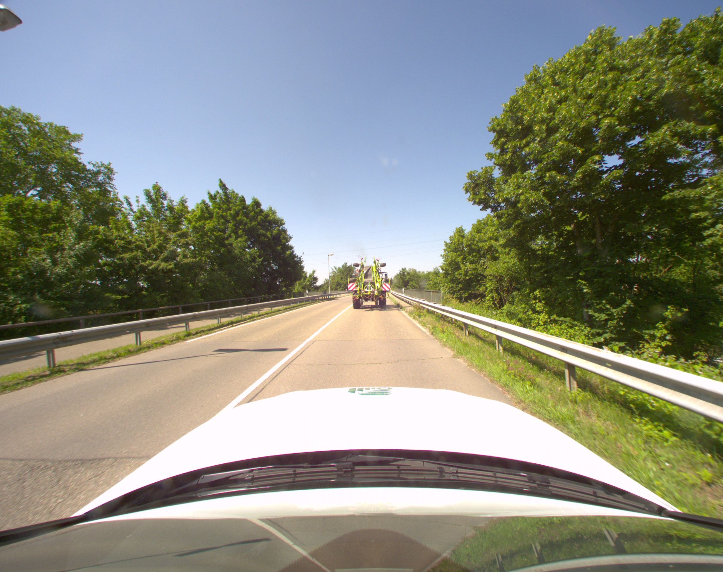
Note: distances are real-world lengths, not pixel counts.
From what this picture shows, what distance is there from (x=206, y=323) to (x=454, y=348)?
10.7 meters

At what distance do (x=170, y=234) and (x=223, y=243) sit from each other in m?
7.59

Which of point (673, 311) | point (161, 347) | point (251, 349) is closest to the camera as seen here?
point (251, 349)

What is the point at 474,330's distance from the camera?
779 centimetres

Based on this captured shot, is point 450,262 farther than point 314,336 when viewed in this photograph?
Yes

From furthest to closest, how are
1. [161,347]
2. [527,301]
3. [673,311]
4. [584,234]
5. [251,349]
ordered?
1. [527,301]
2. [584,234]
3. [673,311]
4. [161,347]
5. [251,349]

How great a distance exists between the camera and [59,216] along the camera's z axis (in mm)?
12021

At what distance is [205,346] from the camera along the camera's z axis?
273 inches

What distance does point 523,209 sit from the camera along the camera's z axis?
24.0ft

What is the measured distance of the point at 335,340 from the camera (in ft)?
24.3

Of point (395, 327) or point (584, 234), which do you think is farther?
point (584, 234)

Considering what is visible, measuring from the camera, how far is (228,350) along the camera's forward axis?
6382 millimetres

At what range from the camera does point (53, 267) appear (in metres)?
10.5

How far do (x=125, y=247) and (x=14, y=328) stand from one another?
22.4ft

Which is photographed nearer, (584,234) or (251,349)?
(251,349)

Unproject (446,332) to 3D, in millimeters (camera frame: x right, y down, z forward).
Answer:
(2213, 1301, 7440)

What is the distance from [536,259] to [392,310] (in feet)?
25.8

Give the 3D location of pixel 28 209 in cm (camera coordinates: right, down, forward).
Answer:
(-1451, -315, 1160)

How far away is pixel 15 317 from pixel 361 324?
11.4 metres

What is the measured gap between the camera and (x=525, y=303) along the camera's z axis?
12604mm

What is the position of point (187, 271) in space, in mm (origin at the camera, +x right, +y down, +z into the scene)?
(-10830, -755, 16404)

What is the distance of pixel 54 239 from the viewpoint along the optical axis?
37.5 ft

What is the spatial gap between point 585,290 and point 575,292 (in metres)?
0.39
